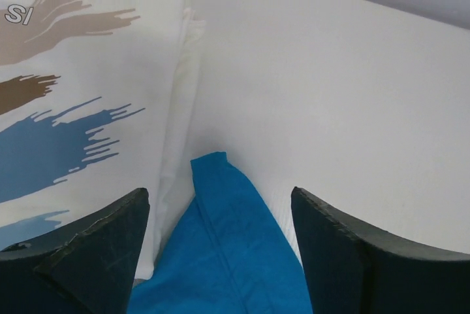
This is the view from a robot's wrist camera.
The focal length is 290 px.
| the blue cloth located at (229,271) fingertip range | 0.082 meters. |
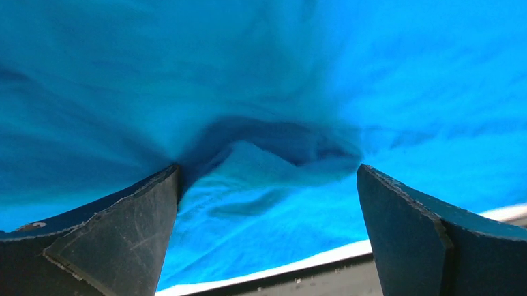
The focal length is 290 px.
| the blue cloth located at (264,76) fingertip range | 0.049 meters. |
